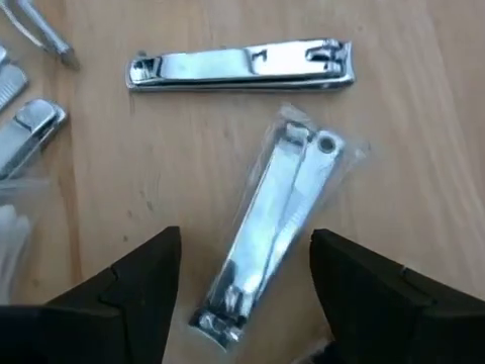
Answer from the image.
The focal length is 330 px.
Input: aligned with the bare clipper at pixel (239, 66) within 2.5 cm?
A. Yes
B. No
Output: B. No
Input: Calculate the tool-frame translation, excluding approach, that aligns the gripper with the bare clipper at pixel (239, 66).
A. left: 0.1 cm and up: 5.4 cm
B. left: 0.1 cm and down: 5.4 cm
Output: A. left: 0.1 cm and up: 5.4 cm
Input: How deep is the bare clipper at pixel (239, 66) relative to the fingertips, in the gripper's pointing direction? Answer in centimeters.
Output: 2.2 cm.
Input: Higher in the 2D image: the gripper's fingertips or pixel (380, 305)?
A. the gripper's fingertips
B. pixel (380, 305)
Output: A. the gripper's fingertips
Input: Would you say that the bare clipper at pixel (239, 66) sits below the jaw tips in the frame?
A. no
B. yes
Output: A. no
